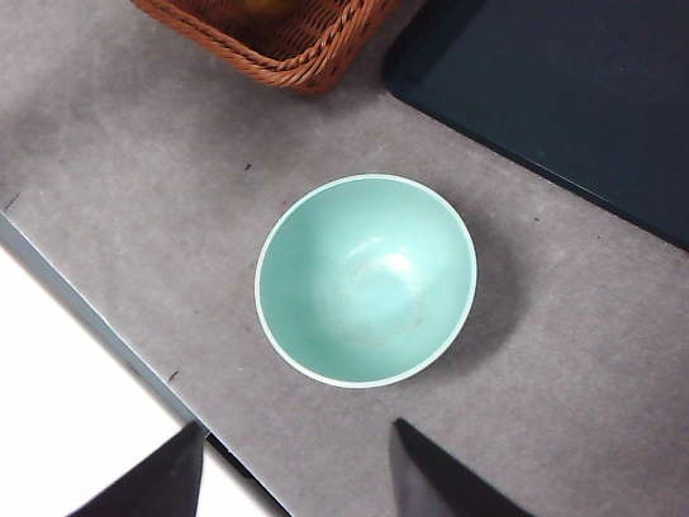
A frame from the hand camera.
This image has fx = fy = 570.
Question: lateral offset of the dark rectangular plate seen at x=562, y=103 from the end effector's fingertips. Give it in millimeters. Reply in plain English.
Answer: It's 165 millimeters right.

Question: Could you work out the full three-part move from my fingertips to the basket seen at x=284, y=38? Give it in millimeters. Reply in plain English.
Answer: Go 7 millimeters left, 101 millimeters up and 372 millimeters forward.

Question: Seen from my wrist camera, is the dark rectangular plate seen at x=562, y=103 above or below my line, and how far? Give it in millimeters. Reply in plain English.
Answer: Jog 59 millimeters up.

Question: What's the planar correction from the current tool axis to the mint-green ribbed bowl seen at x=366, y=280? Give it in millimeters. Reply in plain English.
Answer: The alignment correction needed for the mint-green ribbed bowl seen at x=366, y=280 in the gripper's frame is 46 millimeters right and 46 millimeters down.

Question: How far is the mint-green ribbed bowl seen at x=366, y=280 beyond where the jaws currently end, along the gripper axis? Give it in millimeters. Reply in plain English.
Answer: Approximately 237 millimeters.

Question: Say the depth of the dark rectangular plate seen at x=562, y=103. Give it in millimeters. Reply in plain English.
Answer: Looks like 352 millimeters.

